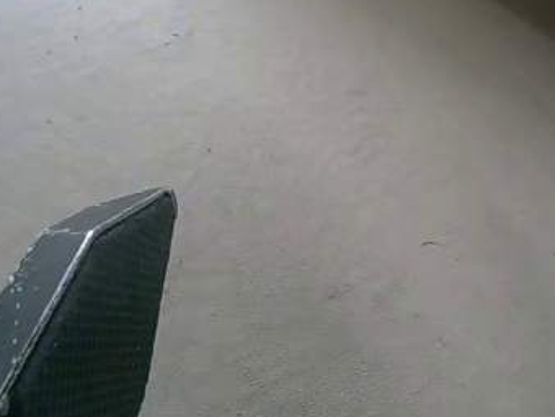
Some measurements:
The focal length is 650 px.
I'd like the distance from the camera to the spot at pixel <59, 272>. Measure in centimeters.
It's about 7.3 centimeters away.

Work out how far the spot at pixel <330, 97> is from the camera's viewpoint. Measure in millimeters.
It's 162 millimeters away.

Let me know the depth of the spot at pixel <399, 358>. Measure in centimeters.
Maybe 12.2 centimeters.

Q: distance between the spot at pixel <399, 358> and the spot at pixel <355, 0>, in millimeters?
111 millimeters

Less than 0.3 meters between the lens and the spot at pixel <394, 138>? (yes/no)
Yes.

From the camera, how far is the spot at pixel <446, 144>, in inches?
It's about 6.1 inches away.

